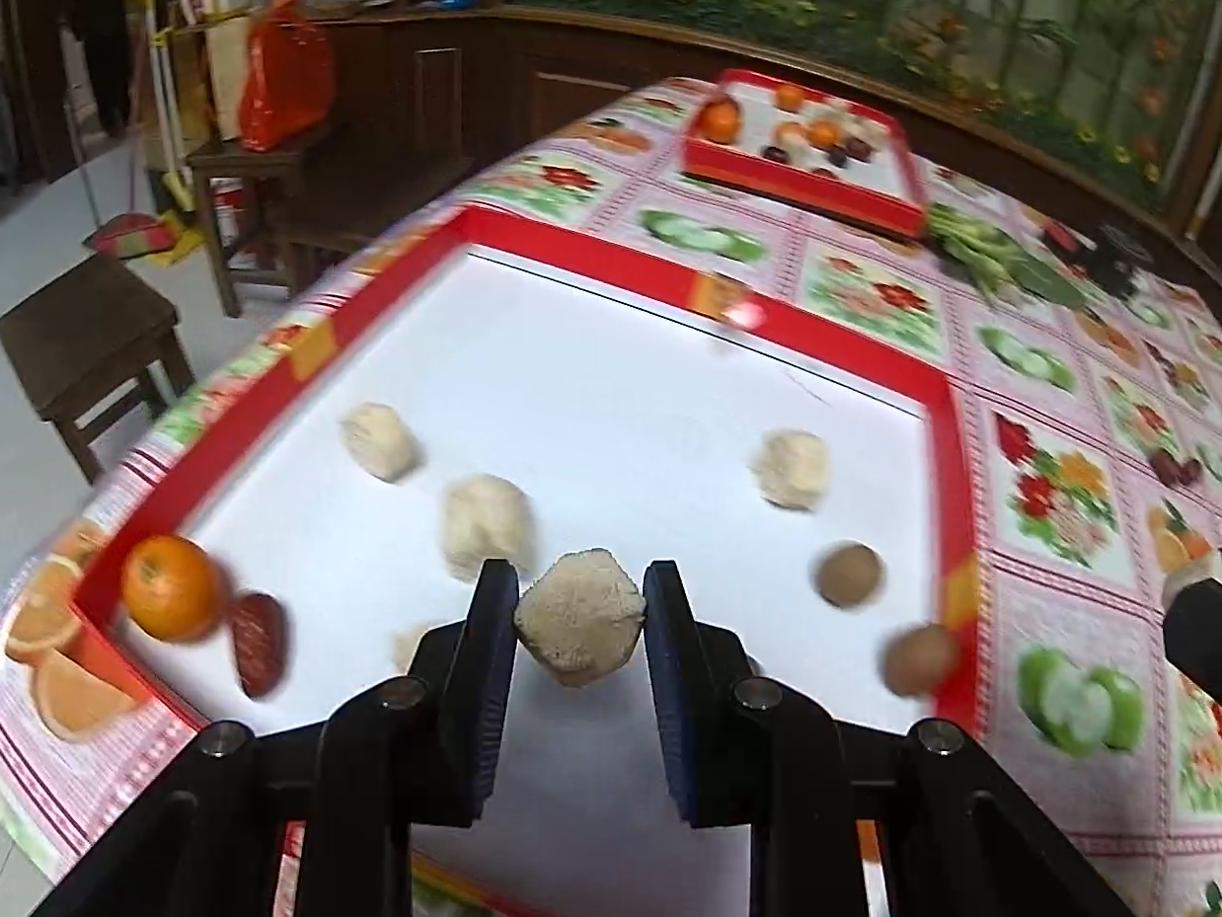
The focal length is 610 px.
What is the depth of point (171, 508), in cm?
14.6
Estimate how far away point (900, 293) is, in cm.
31.4
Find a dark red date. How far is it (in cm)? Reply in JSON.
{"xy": [260, 637], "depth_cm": 12.8}
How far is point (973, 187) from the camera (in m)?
0.483
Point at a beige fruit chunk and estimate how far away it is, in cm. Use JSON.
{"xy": [577, 618], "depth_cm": 10.9}
